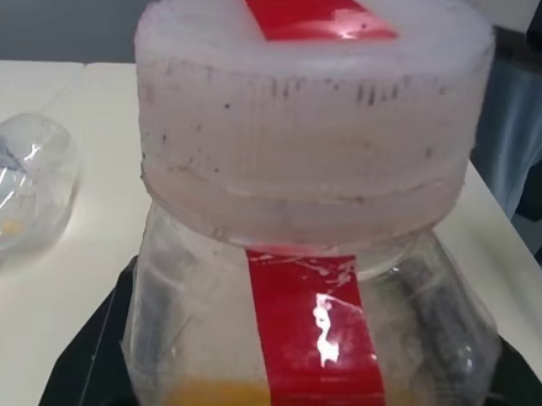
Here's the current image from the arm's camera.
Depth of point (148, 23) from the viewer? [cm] Roughly 6.0 cm.
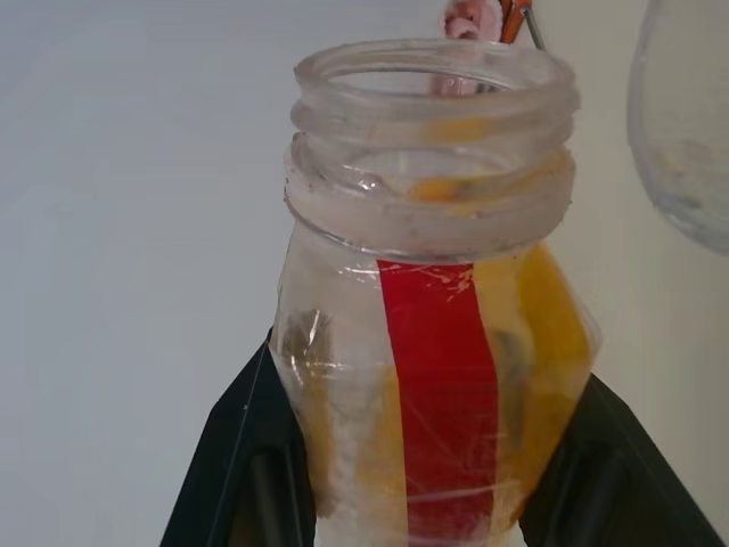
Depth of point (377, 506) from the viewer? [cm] Roughly 6.5 cm.
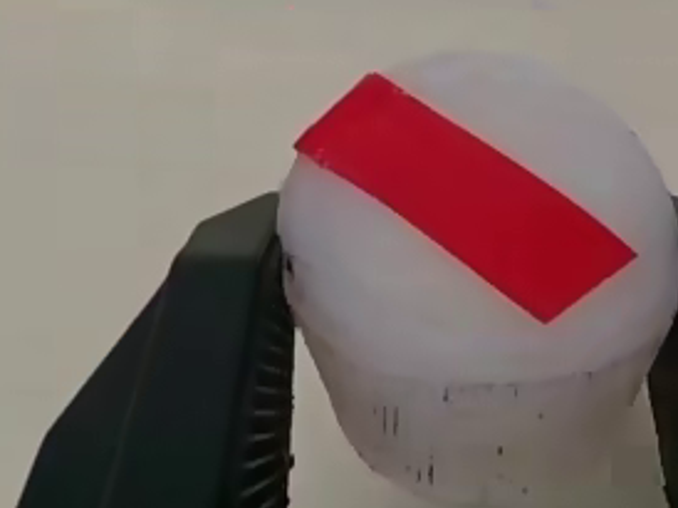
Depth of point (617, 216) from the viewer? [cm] Roughly 7.6 cm.
